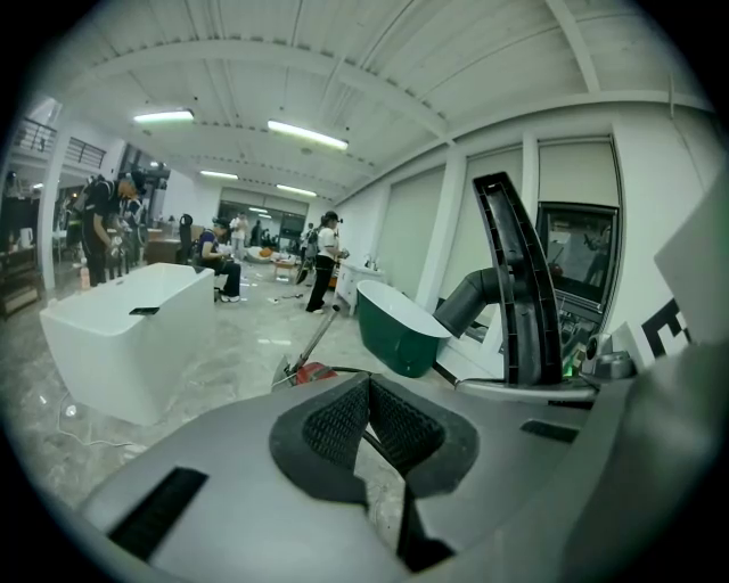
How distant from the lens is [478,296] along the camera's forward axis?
138 mm

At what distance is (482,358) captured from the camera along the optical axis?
1.290 m

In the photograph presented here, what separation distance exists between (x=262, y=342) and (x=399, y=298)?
66.23 inches

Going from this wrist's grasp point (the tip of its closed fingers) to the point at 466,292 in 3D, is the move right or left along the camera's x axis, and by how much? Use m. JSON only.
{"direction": "right", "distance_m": 0.082}

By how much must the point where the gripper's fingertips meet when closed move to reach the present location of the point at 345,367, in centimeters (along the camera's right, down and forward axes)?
(-20.5, 66.3, 137.4)

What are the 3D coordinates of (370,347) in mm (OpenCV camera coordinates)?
(38, 647, 1826)

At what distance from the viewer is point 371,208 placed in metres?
3.567

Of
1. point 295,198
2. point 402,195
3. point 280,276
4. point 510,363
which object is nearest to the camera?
point 510,363

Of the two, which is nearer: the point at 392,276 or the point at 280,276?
the point at 392,276

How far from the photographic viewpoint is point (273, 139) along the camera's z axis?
239.3 centimetres

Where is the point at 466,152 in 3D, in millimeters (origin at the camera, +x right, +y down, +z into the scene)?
(1240, -1720, 1635)

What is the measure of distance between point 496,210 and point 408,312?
1.972 m

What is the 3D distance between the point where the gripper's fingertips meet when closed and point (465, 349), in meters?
1.703

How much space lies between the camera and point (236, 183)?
13.418ft

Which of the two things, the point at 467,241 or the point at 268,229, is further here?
the point at 268,229

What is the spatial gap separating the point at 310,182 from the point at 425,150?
3613mm

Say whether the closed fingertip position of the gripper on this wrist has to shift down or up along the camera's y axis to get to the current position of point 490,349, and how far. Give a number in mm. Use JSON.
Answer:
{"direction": "down", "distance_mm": 463}

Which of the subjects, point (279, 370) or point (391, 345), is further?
point (391, 345)

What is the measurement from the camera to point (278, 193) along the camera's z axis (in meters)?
4.587

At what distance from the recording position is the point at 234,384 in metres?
0.926

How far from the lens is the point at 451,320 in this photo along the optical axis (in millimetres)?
144

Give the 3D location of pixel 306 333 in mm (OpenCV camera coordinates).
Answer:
(-702, 514, 1906)

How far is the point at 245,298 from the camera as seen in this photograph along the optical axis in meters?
2.323

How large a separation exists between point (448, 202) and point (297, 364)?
2205mm

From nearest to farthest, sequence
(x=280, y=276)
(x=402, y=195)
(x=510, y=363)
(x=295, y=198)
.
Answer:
(x=510, y=363)
(x=402, y=195)
(x=280, y=276)
(x=295, y=198)

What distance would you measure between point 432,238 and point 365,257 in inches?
62.47

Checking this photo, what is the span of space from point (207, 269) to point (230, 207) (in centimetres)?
450.2
